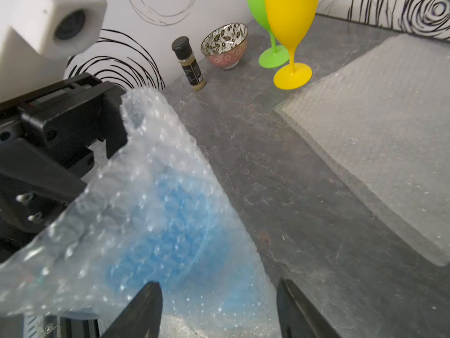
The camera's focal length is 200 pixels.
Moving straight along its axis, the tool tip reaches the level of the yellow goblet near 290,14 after 30 centimeters.
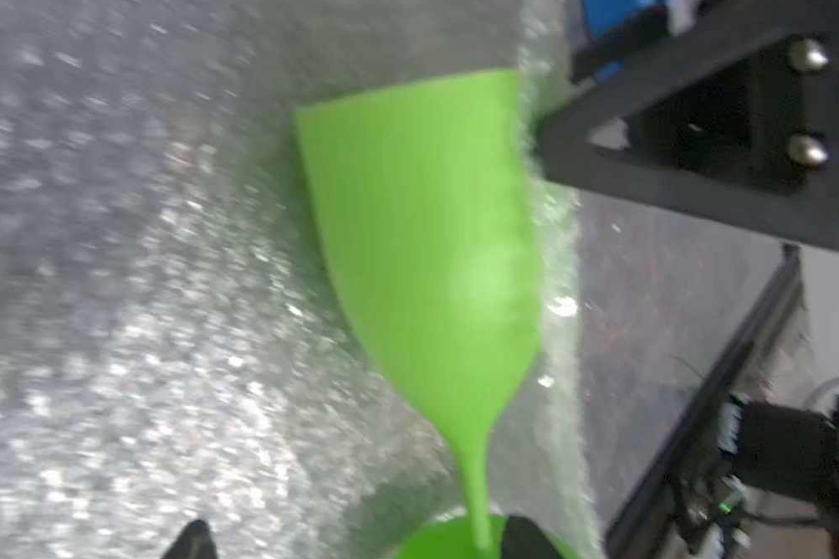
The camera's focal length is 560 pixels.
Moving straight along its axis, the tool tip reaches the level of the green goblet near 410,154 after 8 centimeters.
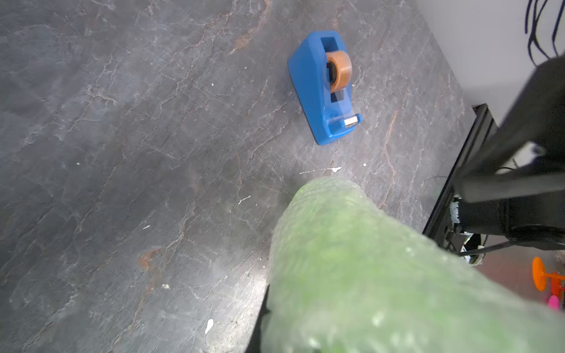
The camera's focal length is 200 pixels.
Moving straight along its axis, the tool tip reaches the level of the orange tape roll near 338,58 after 19 centimeters.
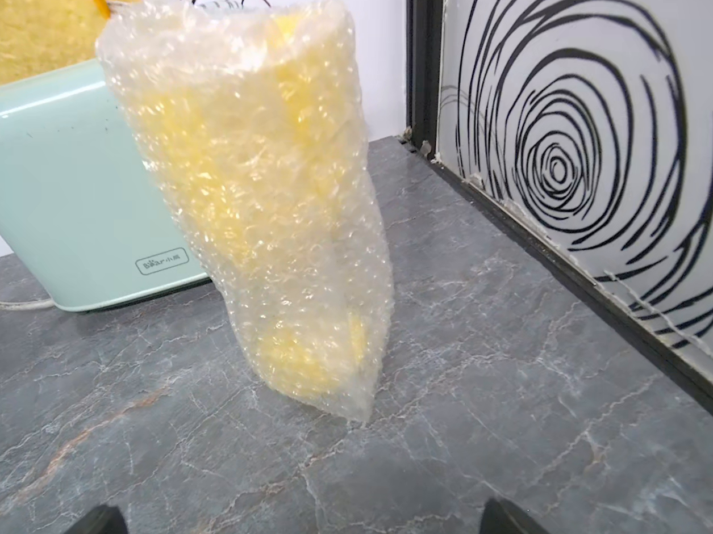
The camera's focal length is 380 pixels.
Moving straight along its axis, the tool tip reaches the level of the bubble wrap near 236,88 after 8 centimeters.
